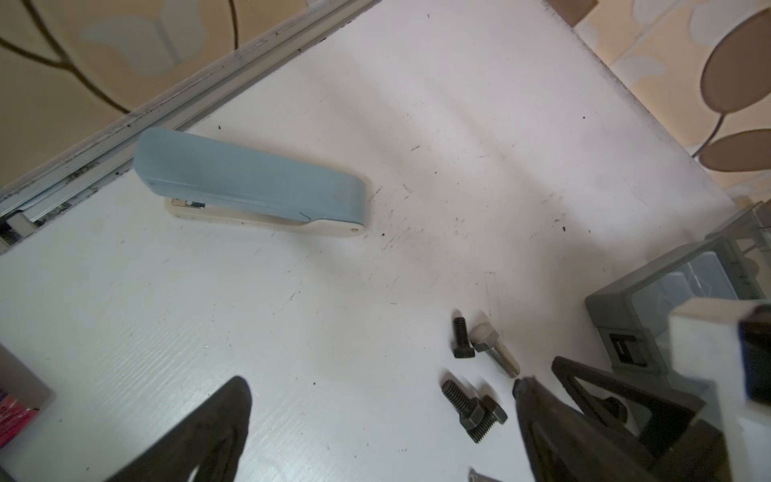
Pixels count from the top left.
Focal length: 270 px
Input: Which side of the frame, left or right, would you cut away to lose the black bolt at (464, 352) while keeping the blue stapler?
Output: right
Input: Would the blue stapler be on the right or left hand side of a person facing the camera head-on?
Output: right
